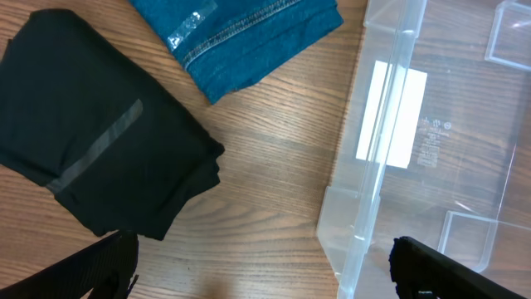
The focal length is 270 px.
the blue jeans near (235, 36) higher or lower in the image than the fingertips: higher
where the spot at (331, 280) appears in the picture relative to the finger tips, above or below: below
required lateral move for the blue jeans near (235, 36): left
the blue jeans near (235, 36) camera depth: 0.276 meters
